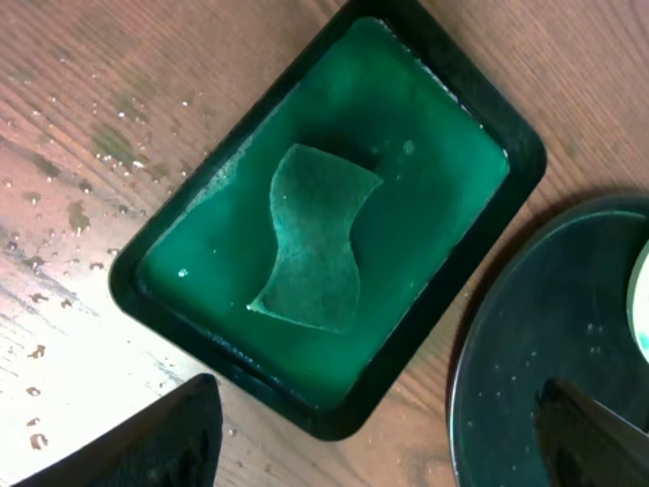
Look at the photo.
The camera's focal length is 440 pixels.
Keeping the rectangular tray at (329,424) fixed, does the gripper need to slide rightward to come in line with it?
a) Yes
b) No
b)

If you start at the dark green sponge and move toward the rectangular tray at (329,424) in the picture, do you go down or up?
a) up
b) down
b)

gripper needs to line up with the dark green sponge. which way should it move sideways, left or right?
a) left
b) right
a)

